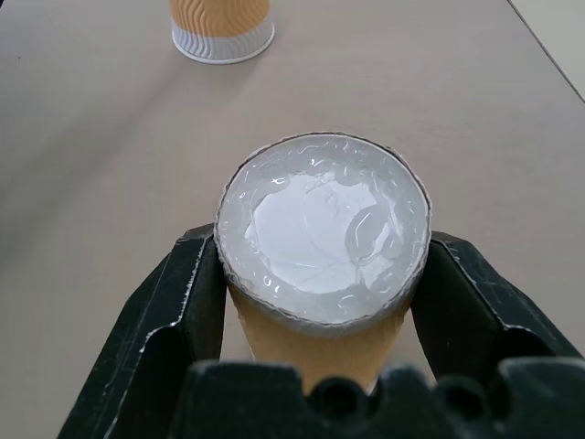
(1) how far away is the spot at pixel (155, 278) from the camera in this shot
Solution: 0.070 meters
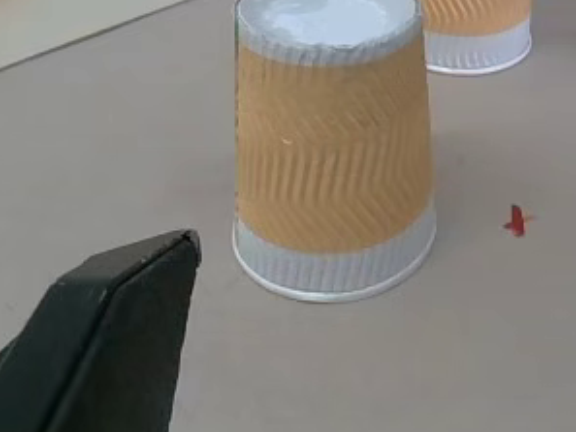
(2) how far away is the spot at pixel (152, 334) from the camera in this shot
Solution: 0.086 meters
